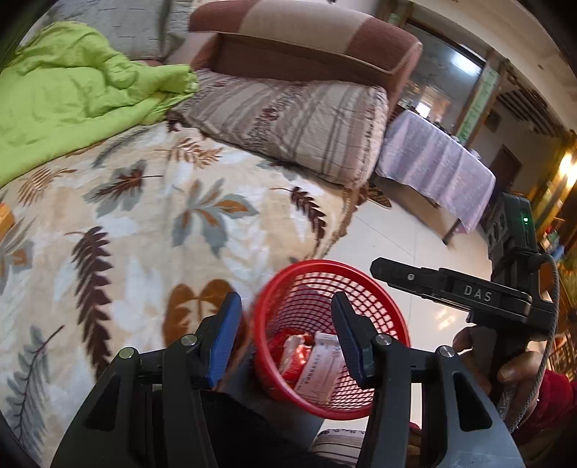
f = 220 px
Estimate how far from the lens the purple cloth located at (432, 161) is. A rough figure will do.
I'd estimate 1372 millimeters.

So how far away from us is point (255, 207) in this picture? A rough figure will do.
350 millimeters or so.

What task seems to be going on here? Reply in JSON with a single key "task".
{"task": "handling a red basket with packets in it beside a bed"}

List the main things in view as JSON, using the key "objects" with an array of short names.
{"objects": ["bed with leaf-patterned sheet", "green cloth", "striped pillow", "red basket", "packets in the basket", "table with a light purple cloth", "black handheld gripper", "hand", "tiled floor"]}

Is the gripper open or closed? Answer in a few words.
It looks open.

